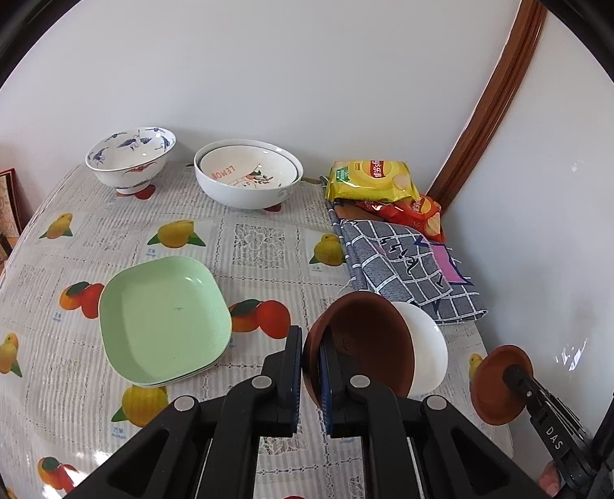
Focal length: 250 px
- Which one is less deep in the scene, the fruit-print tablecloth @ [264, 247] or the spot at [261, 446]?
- The spot at [261, 446] is in front.
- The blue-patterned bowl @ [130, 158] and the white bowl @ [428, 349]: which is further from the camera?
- That would be the blue-patterned bowl.
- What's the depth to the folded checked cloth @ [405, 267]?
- 39.9 centimeters from the camera.
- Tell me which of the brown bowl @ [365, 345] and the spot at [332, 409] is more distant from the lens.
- the brown bowl @ [365, 345]
